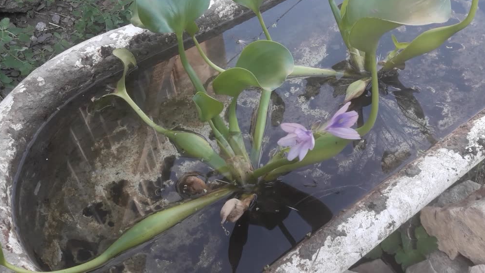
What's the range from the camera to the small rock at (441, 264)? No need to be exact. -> 83 cm
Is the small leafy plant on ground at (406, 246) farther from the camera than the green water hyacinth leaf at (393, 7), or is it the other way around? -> the small leafy plant on ground
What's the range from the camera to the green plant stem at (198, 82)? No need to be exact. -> 76 cm
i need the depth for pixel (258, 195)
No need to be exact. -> 76 cm
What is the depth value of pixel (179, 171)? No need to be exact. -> 80 cm
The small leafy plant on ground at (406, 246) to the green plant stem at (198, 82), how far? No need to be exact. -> 40 cm
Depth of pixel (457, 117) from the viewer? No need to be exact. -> 85 cm
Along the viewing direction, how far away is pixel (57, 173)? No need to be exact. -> 80 cm
